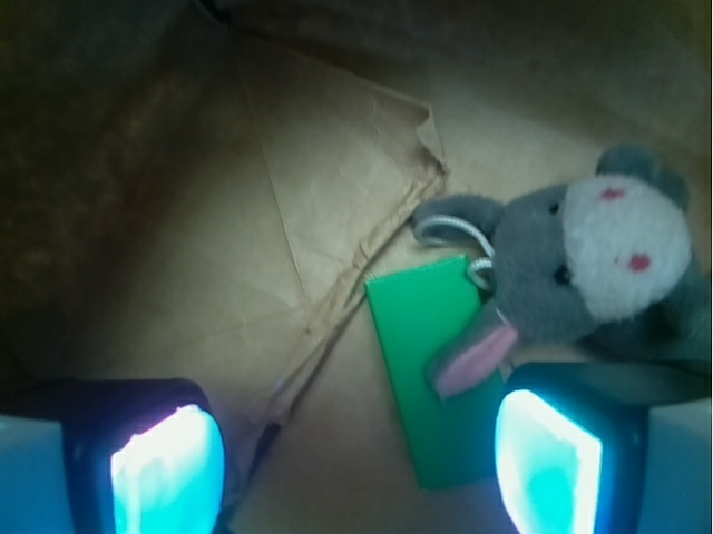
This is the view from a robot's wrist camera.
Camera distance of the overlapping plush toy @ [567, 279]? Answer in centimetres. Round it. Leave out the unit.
7

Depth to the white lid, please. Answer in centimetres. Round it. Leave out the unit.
Can't see any white lid

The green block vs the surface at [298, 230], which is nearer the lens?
green block

